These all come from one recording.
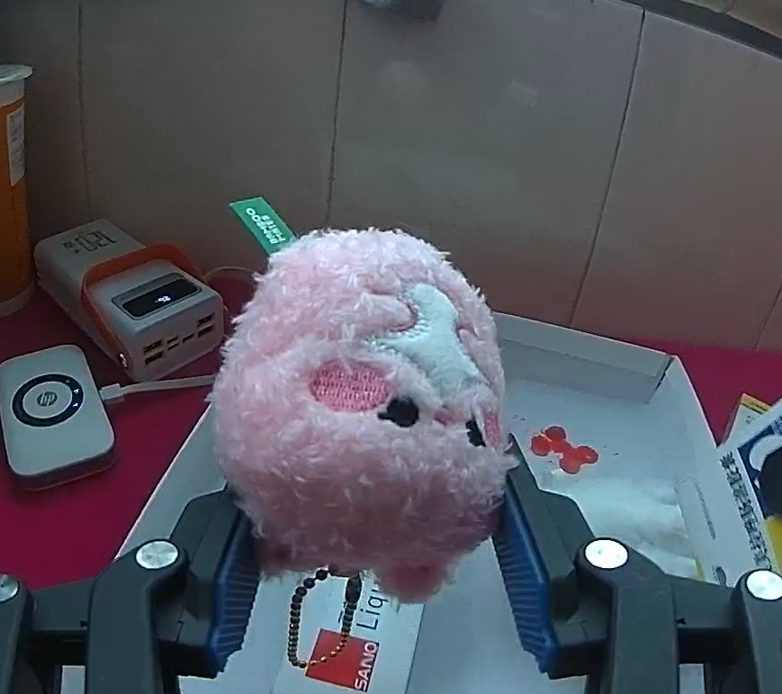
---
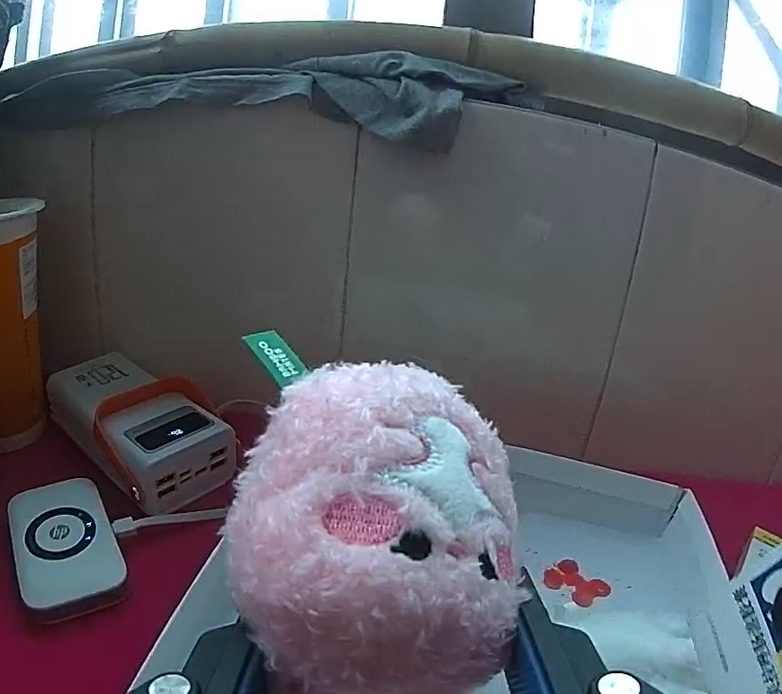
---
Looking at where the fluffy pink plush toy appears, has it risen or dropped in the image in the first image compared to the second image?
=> Risen
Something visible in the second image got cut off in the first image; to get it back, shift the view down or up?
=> Up
